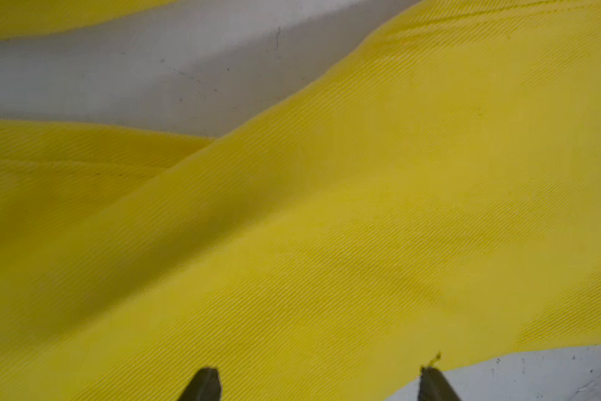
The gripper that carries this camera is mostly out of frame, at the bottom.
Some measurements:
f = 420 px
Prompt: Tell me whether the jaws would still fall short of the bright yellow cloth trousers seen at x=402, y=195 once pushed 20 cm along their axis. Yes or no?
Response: no

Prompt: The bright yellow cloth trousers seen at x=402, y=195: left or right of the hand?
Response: Right, no doubt.

